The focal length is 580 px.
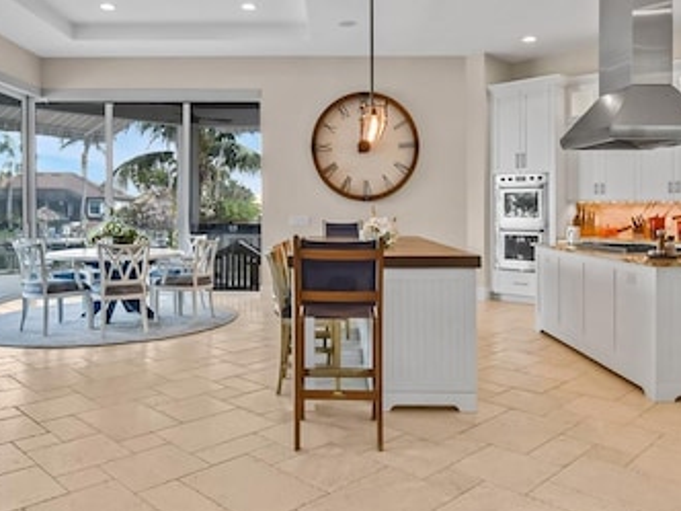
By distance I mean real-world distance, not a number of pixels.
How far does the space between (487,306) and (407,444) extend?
416cm

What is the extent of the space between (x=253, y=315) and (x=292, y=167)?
6.74 ft

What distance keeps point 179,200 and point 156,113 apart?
1.18 metres

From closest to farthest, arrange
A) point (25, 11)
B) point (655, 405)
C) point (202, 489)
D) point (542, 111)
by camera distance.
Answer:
point (202, 489) < point (655, 405) < point (25, 11) < point (542, 111)

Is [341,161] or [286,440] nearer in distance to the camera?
[286,440]

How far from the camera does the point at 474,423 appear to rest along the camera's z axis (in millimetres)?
3151

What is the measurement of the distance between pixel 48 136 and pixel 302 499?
6594 millimetres

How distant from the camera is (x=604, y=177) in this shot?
258 inches

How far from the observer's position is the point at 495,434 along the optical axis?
3.01 metres

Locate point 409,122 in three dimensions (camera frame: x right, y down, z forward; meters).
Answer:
(0.84, -1.68, 7.15)

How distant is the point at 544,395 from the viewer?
11.9 ft

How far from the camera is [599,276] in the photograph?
13.8ft

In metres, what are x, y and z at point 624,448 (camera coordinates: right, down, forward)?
(1.35, 0.91, 2.87)

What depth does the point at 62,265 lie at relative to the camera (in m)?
5.84

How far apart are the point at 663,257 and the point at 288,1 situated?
13.5 feet

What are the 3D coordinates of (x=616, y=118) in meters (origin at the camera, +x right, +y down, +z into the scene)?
(1.94, -0.98, 4.12)

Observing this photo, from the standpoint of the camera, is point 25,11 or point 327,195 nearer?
point 25,11

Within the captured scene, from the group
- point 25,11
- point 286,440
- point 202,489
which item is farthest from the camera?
point 25,11

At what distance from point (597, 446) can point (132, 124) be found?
6.54m

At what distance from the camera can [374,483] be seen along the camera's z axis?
246 centimetres

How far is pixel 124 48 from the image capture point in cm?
659

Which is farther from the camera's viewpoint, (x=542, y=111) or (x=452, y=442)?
(x=542, y=111)

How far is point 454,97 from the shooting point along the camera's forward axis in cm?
718
